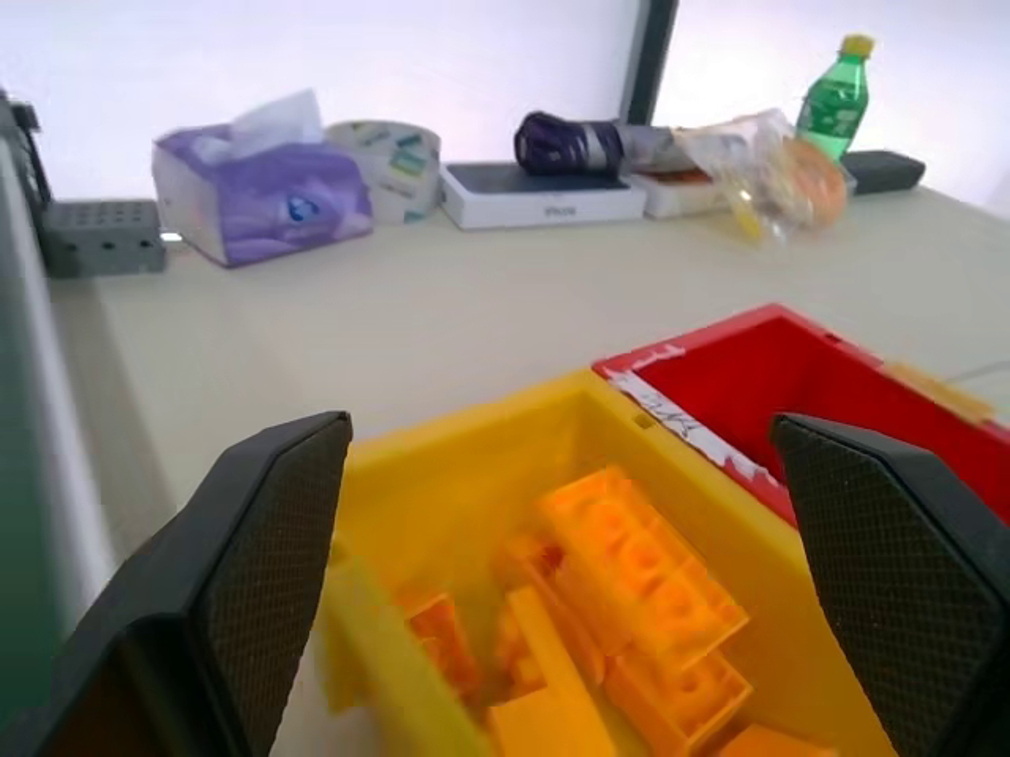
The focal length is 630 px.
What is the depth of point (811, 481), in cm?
9.1
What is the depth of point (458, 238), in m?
0.510
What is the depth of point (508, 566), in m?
0.225
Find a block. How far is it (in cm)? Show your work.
Position in the image: (643, 590)
Edges: (554, 492), (697, 659)
Span in pixels = sqrt((697 - 554)^2 + (659 - 492)^2) = 220 px
True span: about 6.7 cm
Depth = focal length * true span / span in pixels = 630 * 6.7 / 220 = 19.2 cm
